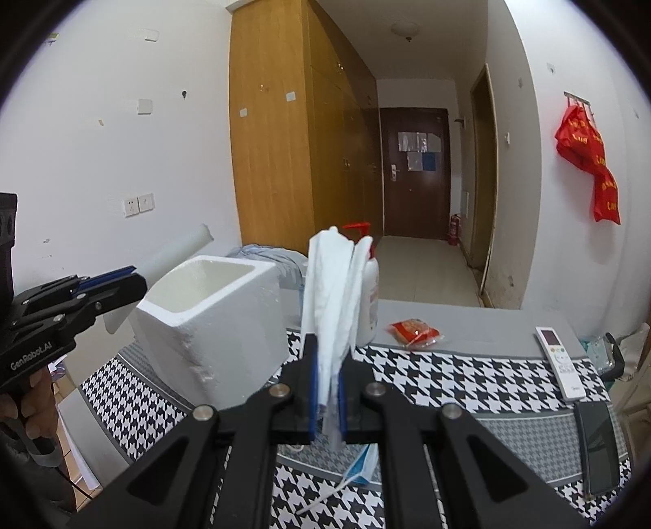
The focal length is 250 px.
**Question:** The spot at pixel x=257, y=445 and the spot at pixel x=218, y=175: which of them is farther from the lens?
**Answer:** The spot at pixel x=218, y=175

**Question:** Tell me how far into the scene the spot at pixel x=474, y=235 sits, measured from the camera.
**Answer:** 238.6 centimetres

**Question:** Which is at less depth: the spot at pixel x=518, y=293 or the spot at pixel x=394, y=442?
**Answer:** The spot at pixel x=394, y=442

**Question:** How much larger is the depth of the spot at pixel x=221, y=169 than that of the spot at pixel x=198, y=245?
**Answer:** 127.0 centimetres

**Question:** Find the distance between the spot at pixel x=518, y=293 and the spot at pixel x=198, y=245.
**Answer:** 155.4 centimetres

